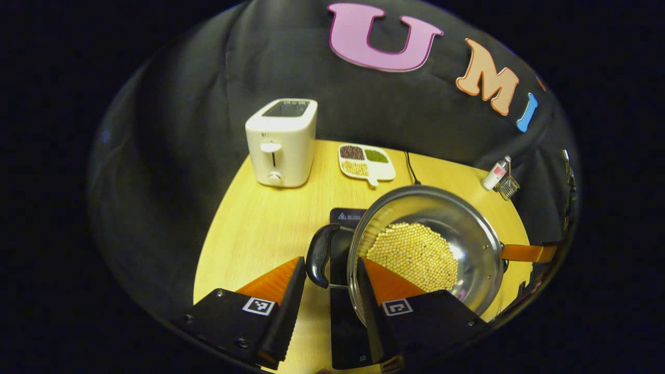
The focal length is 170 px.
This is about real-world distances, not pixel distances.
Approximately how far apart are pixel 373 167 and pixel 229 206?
13.99 inches

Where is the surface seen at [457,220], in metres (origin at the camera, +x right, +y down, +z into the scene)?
(0.199, 0.056, 0.206)

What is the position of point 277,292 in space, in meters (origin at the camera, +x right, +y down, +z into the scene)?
(-0.035, 0.074, 0.082)

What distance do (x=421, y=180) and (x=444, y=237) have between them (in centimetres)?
25.9

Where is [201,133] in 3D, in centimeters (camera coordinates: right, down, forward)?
(-36.6, -17.9, 33.1)

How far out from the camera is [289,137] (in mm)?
242

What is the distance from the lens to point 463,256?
0.617 ft

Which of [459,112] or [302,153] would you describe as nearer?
[302,153]

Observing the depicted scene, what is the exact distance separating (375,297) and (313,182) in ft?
1.01

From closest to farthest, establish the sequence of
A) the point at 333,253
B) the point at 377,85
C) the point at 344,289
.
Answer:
the point at 344,289 → the point at 333,253 → the point at 377,85

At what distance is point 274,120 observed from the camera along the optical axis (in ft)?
0.80

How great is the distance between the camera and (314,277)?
0.390 ft

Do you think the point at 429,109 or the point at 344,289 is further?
the point at 429,109

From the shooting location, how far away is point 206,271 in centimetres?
17.9

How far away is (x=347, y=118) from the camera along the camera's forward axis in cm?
43.5

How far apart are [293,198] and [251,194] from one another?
8.7 cm

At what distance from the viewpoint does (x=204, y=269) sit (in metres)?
0.18

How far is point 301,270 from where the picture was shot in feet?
0.40

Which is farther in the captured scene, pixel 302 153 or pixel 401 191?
pixel 302 153

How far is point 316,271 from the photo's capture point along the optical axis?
121 mm

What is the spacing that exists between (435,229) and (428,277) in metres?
0.09

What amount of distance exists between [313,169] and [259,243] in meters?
0.23

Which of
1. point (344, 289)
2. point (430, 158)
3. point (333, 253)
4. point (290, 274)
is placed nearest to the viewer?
point (290, 274)
